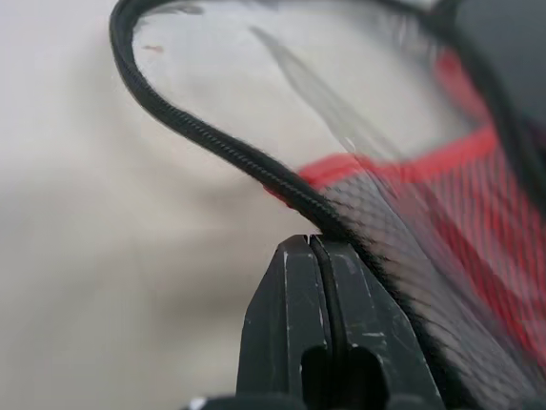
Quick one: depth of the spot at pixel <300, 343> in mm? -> 59 mm or so.
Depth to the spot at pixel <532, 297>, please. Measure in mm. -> The depth is 138 mm.
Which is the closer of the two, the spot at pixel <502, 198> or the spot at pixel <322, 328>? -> The spot at pixel <322, 328>, it seems.
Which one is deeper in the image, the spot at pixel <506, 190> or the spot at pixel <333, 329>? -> Probably the spot at pixel <506, 190>.
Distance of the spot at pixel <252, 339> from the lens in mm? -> I'd say 65 mm.
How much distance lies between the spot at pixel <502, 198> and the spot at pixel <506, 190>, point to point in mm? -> That's roughly 4 mm.
